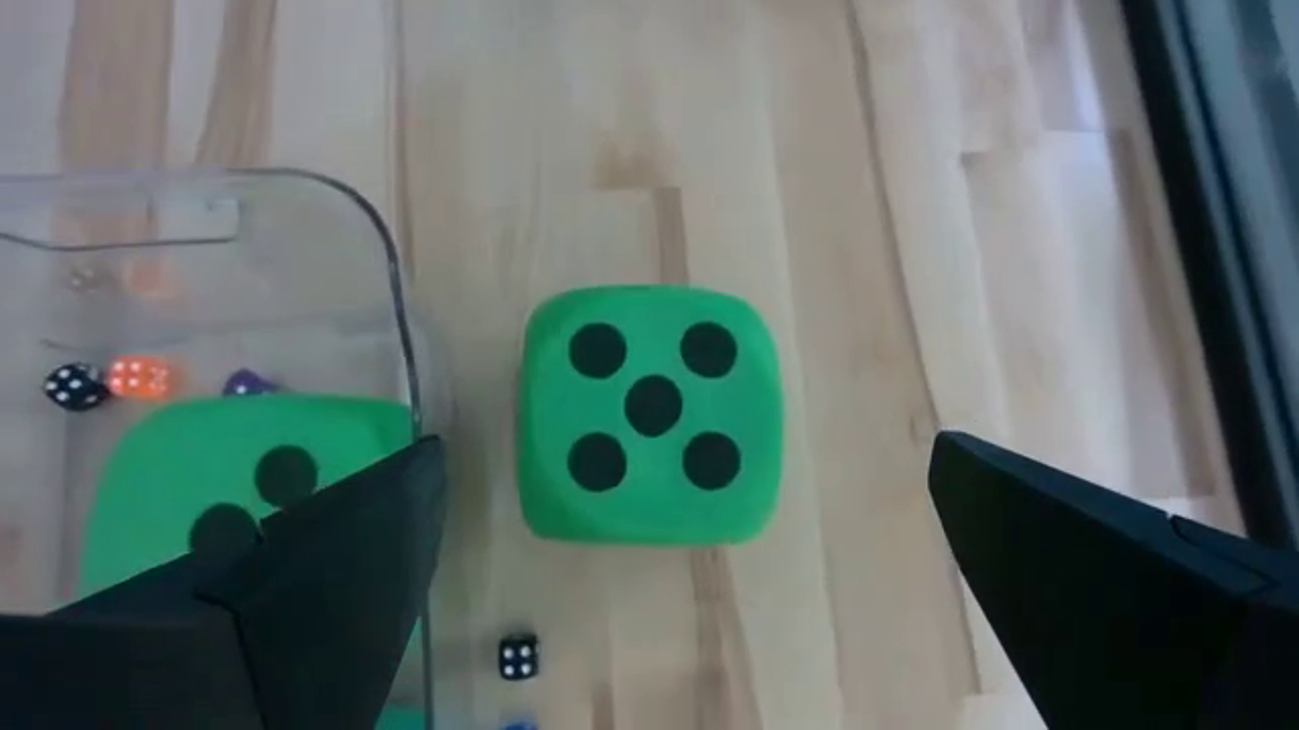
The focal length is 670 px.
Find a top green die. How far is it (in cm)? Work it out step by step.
Location: (652, 412)
Opposite edges: (518, 415), (782, 415)
Size in the image = 782 - 518 = 264 px
Physical size ≈ 7.7 cm
Depth = focal length · physical size / size in the image = 670 · 7.7 / 264 = 19.5 cm
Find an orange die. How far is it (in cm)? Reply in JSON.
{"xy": [143, 376], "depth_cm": 25.8}
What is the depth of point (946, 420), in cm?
28.0
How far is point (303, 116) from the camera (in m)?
0.29
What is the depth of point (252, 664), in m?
0.06
